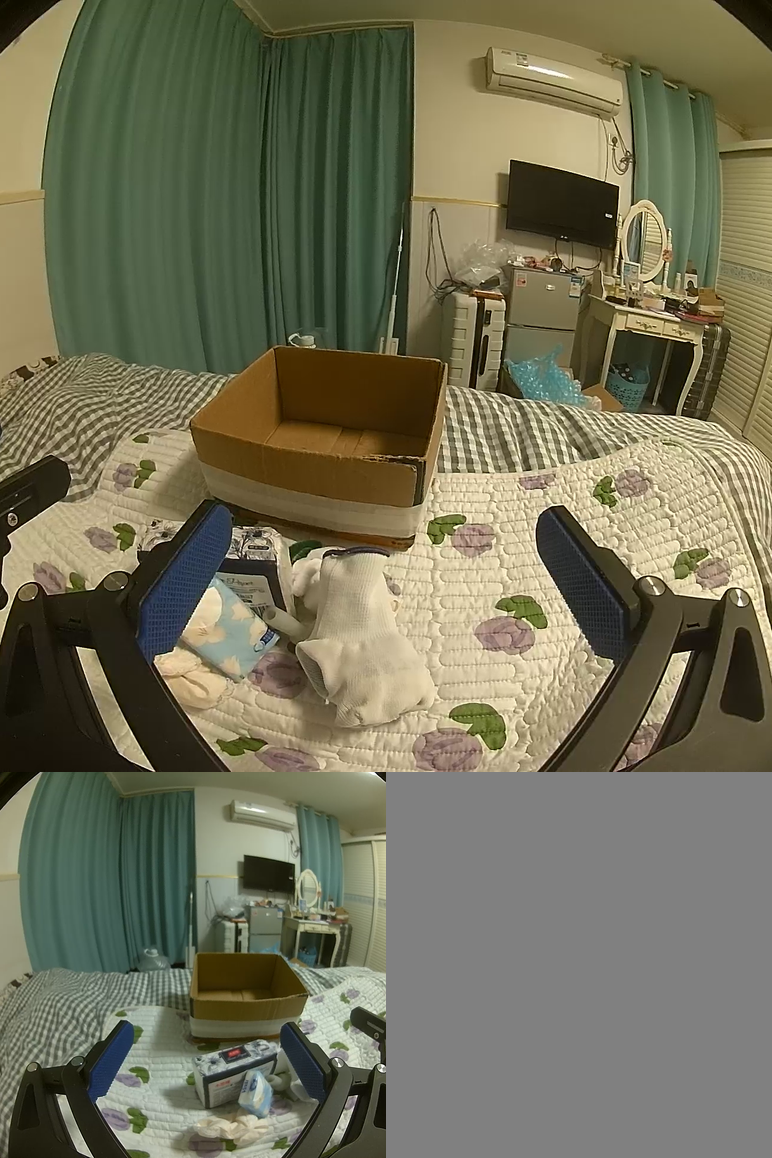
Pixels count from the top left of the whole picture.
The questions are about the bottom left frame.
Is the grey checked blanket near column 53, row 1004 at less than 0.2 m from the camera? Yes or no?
no
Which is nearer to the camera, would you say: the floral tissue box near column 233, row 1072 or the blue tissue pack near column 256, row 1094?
the blue tissue pack
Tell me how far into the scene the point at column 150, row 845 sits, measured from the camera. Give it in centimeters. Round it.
~182 cm
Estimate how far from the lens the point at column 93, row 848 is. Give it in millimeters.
~1162 mm
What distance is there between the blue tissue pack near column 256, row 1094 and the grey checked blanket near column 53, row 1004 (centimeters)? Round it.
~45 cm
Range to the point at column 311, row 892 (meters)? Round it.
~1.95 m
